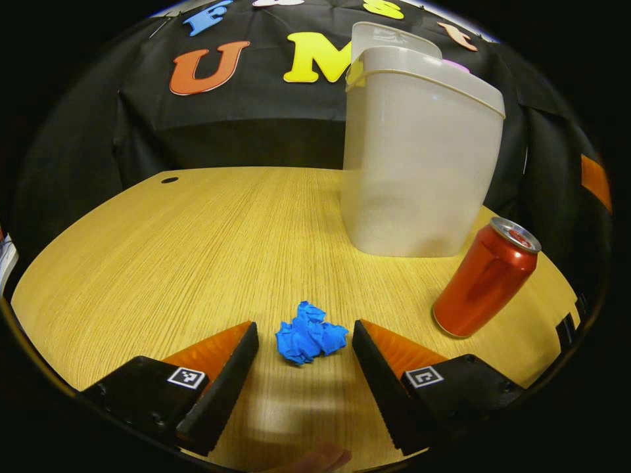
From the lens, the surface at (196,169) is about 0.55 meters away.
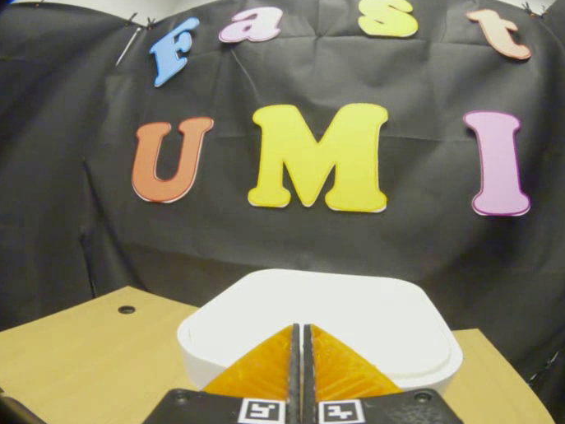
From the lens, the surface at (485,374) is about 0.32 meters away.
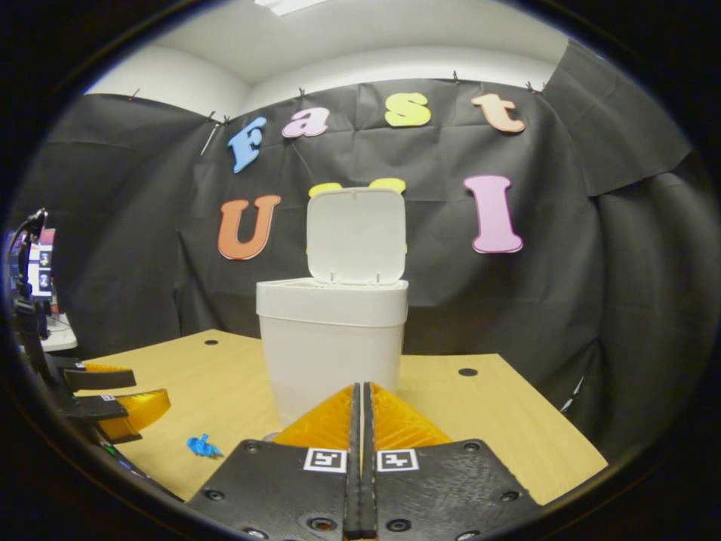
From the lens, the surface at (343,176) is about 0.83 meters away.
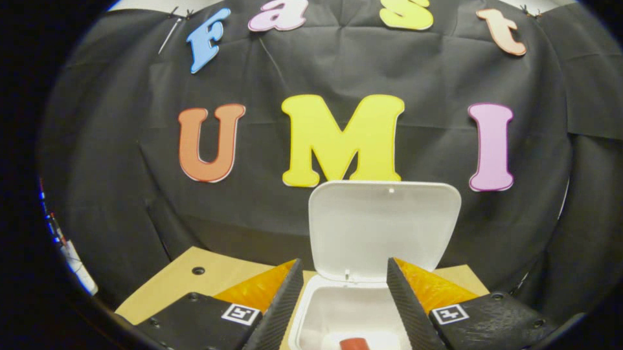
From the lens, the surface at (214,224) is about 0.70 meters away.
